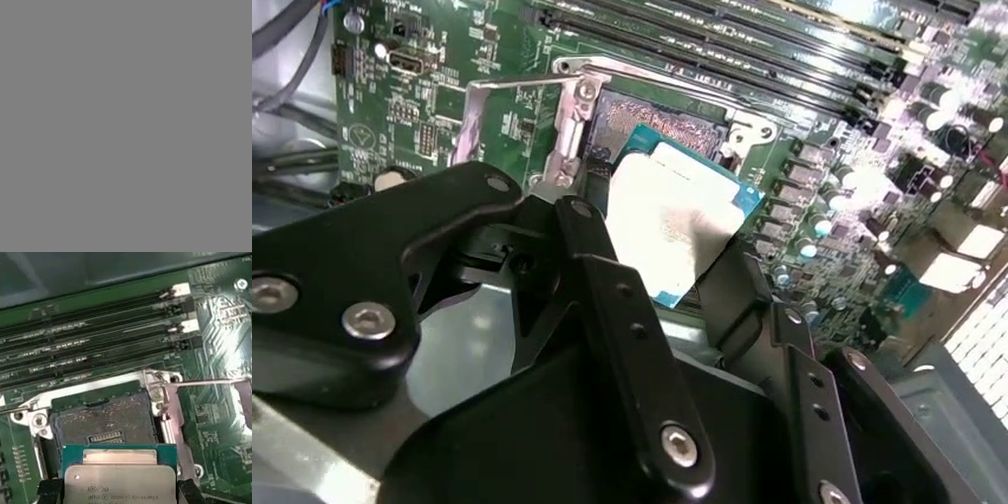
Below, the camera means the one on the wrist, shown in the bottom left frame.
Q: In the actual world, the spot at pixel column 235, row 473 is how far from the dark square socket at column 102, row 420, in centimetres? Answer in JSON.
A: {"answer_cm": 8.6}
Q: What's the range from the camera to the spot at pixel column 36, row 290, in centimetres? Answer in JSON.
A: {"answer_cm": 19.7}
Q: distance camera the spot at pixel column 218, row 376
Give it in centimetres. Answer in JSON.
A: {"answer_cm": 23.9}
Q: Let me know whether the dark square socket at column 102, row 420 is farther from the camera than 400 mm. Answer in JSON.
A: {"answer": false}
